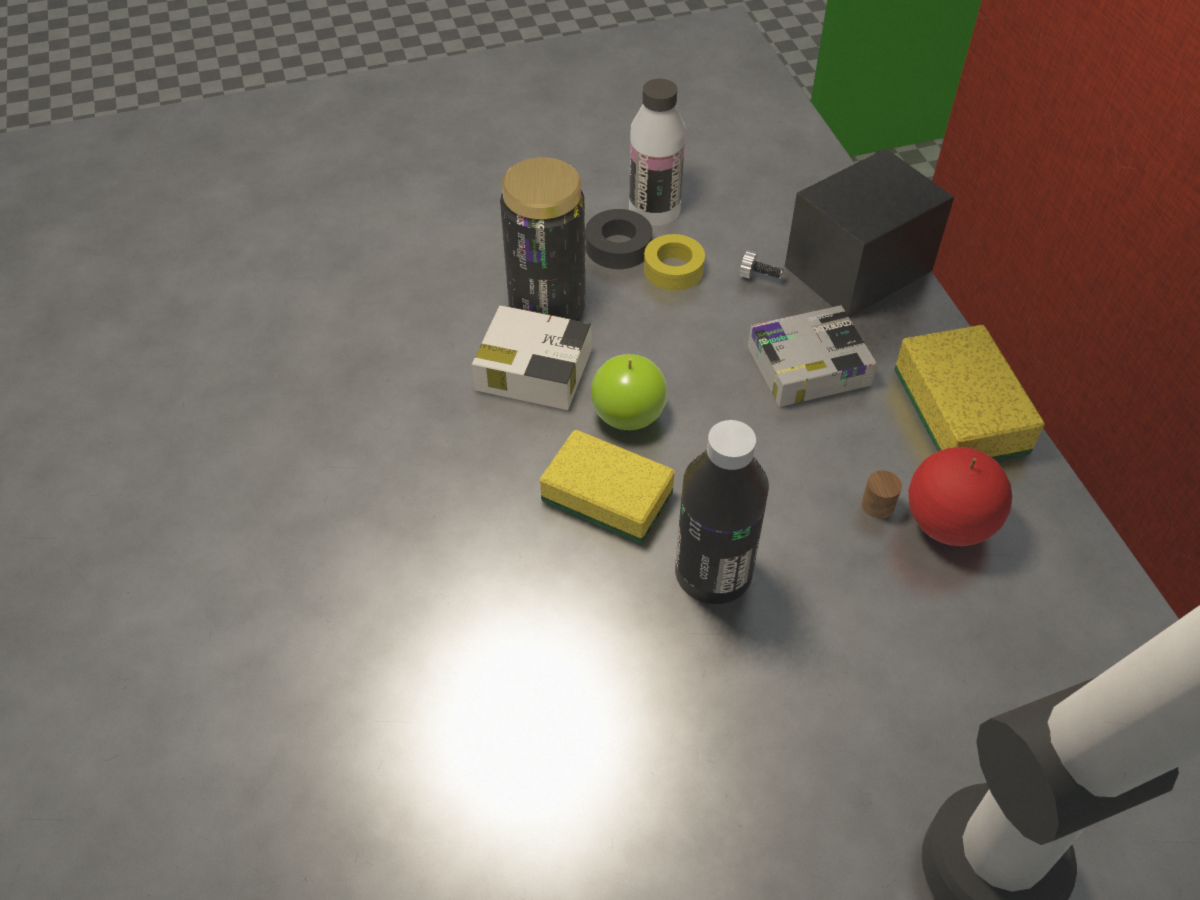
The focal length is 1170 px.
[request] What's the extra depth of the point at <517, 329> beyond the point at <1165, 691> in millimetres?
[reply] 498
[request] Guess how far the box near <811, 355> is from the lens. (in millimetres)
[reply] 958
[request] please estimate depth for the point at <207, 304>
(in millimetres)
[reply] 1034
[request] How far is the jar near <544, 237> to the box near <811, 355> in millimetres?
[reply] 237
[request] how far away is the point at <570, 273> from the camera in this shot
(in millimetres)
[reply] 967
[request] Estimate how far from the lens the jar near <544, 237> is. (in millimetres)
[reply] 927
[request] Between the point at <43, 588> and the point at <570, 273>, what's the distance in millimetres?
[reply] 467
